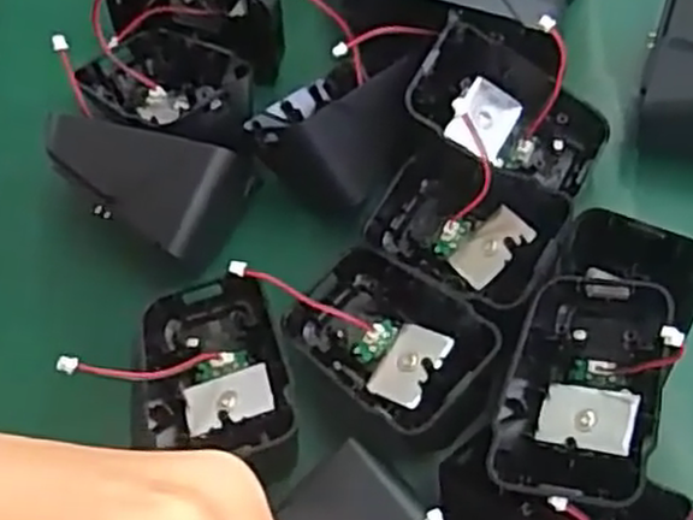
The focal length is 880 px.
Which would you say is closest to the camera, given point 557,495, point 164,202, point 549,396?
point 557,495

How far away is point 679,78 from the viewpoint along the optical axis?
29.7 cm

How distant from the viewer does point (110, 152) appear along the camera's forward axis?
0.303 metres

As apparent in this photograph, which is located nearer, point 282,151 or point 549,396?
point 549,396

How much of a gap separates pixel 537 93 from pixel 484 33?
1.13 inches

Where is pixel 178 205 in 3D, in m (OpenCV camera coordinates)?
(-0.055, -0.018, 0.297)

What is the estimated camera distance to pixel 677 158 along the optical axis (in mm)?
321

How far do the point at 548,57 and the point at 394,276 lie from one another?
0.097 metres

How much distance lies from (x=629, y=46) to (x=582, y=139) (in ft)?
0.206

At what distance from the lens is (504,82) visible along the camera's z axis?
31.8cm

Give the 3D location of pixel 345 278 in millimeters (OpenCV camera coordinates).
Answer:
(0, 6, 306)

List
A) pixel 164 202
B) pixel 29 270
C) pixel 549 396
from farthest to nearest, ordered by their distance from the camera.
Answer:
1. pixel 29 270
2. pixel 164 202
3. pixel 549 396

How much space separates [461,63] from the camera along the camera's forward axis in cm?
31.7

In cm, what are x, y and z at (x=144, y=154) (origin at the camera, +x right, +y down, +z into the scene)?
(-6.6, -3.5, 29.9)

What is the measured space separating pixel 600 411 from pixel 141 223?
0.527ft

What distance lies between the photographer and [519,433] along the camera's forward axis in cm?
25.5

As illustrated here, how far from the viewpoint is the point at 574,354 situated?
0.890 ft

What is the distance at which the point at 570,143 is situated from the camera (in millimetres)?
322

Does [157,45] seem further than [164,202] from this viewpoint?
Yes

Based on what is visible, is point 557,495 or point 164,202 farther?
point 164,202

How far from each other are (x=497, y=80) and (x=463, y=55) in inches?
0.60

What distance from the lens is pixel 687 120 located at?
300 mm

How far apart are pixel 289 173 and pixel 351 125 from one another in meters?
0.029
